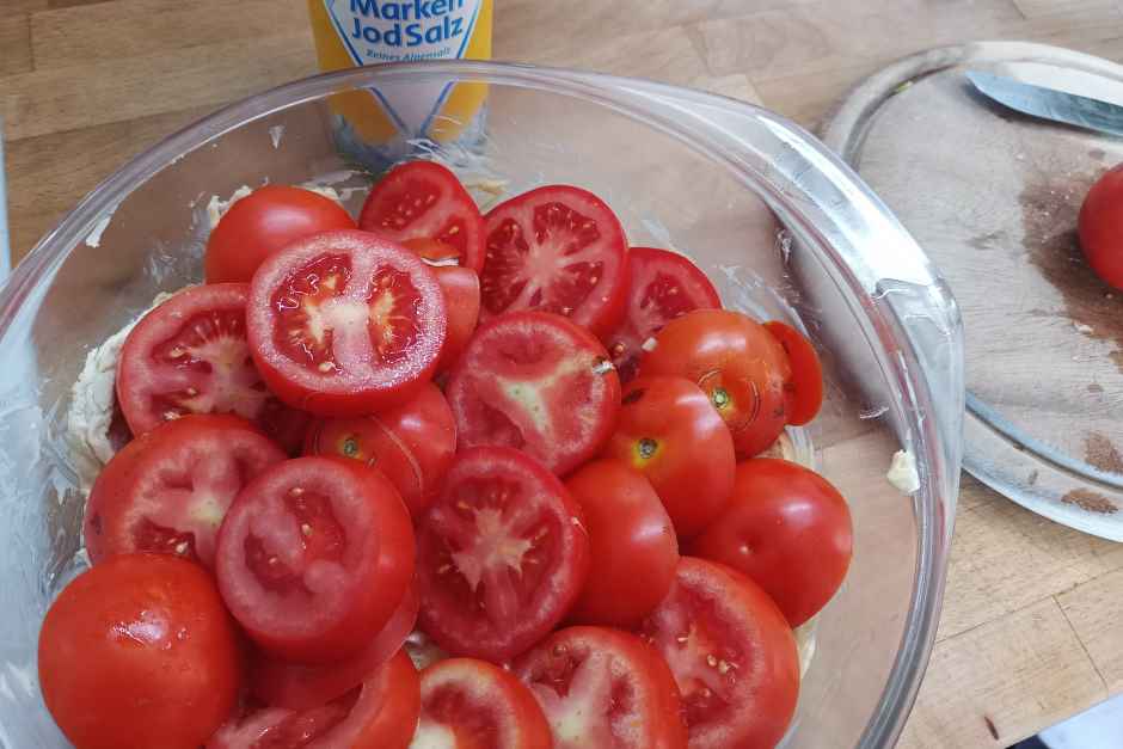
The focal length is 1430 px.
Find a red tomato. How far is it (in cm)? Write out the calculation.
Position in the image: (498, 554)
Endpoints: (479, 655), (517, 452)
Size in the image = √((517 - 479)² + (655 - 452)²) = 207 px
Actual size ≈ 6.3 cm
Distance = focal length · actual size / size in the image = 1430 · 6.3 / 207 = 43.5 cm
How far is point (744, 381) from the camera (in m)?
0.484
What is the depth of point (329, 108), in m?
0.544
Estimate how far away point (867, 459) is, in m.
0.515
